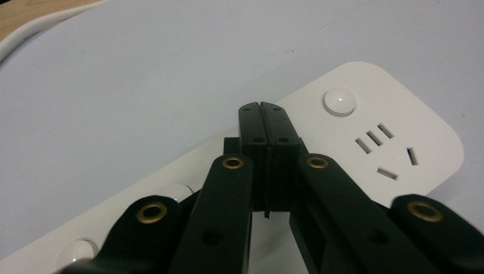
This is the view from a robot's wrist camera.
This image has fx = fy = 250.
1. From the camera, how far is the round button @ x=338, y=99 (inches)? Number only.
4.7
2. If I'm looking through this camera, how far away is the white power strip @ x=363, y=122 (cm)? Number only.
11.4
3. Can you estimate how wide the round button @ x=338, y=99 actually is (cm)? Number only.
1.5
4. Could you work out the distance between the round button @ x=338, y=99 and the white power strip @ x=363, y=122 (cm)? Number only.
1.6
